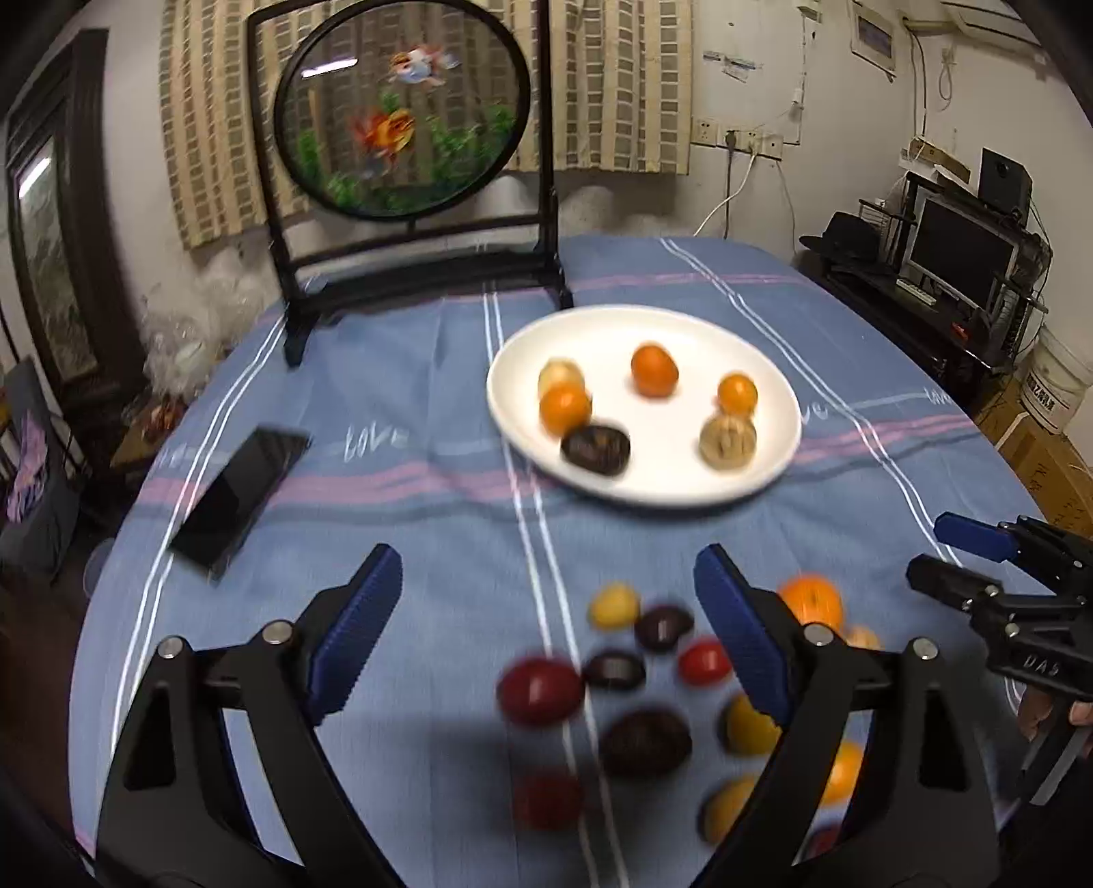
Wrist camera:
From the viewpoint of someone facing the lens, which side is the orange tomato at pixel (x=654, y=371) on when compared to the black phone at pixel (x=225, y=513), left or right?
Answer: left
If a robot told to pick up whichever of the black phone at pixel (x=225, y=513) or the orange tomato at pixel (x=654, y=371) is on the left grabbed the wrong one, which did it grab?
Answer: the orange tomato
